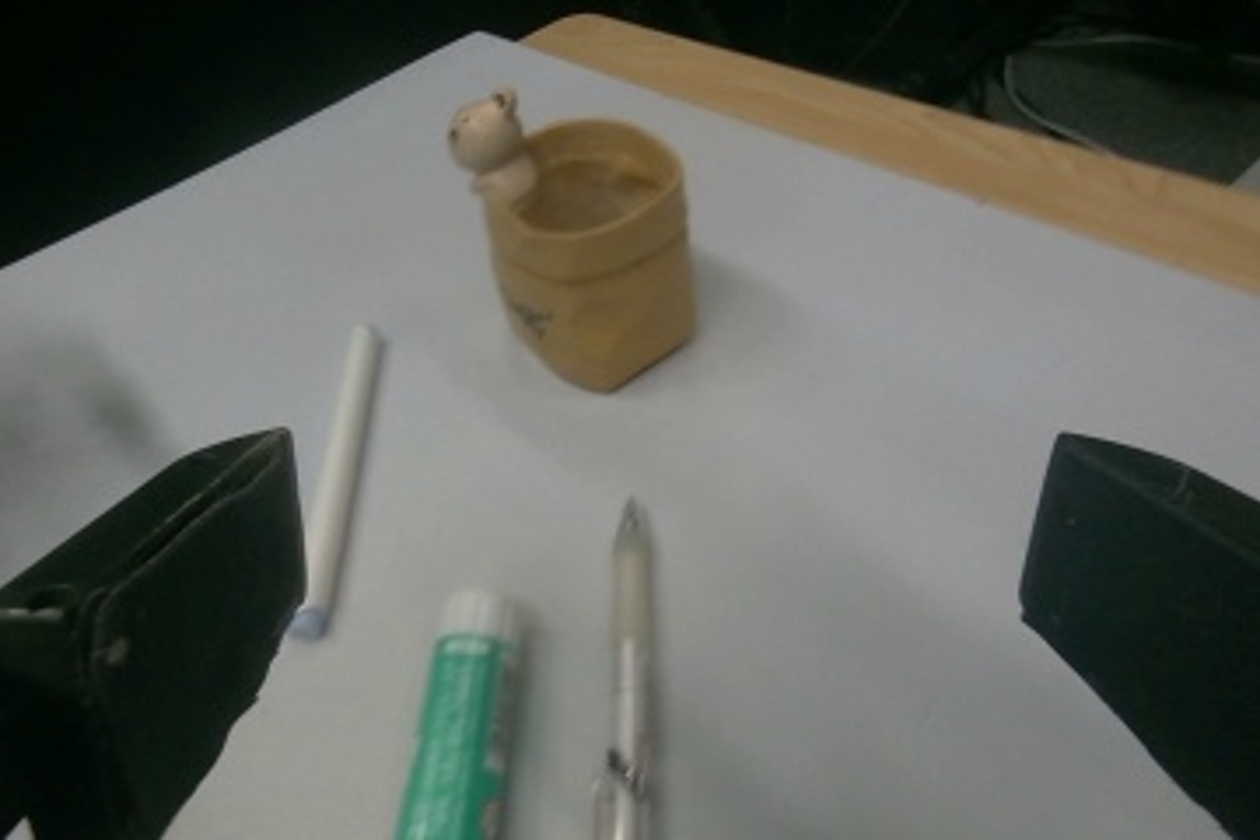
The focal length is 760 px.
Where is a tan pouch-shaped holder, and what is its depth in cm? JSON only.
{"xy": [596, 264], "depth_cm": 25.4}
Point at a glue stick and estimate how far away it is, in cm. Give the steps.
Position in the image: (460, 743)
Endpoints: (420, 710), (509, 728)
Size in the image = √((509 - 420)² + (728 - 710)²) = 91 px
Real size ≈ 2.4 cm
Distance = focal length × real size / size in the image = 760 × 2.4 / 91 = 20.0 cm
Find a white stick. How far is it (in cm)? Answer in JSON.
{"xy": [337, 474], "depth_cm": 28.4}
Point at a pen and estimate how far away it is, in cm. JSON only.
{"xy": [631, 645], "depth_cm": 22.9}
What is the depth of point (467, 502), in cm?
27.7
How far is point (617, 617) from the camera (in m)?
0.237
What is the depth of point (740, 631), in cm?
22.9
